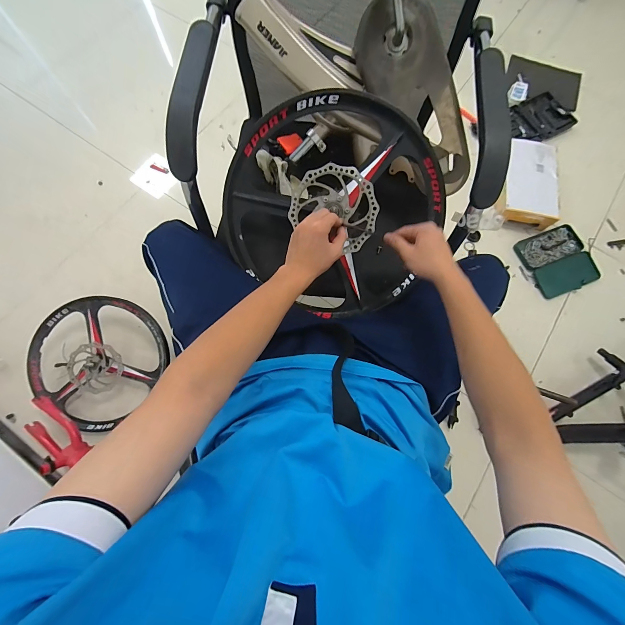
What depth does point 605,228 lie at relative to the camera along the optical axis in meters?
1.152

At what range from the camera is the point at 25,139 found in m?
1.272

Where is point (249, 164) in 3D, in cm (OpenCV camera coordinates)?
(-12.0, -28.2, 55.8)

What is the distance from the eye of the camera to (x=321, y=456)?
0.977 ft

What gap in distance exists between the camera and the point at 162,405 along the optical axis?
10.41 inches

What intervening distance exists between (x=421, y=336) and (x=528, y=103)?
56.73 inches

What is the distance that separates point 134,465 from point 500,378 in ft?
1.201

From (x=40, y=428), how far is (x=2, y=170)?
3.683 feet

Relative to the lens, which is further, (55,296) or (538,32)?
(538,32)

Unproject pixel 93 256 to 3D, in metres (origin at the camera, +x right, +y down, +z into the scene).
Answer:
(-0.834, -0.212, 1.117)

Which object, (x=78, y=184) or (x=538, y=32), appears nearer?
(x=78, y=184)

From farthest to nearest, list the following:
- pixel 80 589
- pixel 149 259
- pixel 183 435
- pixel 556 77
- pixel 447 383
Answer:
pixel 556 77, pixel 149 259, pixel 447 383, pixel 183 435, pixel 80 589

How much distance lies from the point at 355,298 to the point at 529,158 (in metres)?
1.111

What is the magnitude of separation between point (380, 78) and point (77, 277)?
1.175 meters

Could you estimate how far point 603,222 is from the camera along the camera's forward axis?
1.154m

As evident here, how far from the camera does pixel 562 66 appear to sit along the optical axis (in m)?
1.379

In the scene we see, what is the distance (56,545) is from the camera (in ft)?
0.580

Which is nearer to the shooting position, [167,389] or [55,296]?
[167,389]

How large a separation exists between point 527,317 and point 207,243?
1.124 meters

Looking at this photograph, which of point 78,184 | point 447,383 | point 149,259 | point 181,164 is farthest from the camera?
point 78,184

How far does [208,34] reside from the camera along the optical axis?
19.04 inches

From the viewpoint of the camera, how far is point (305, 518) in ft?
0.800

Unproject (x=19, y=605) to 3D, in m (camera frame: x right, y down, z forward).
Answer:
(-0.151, 0.151, 0.150)
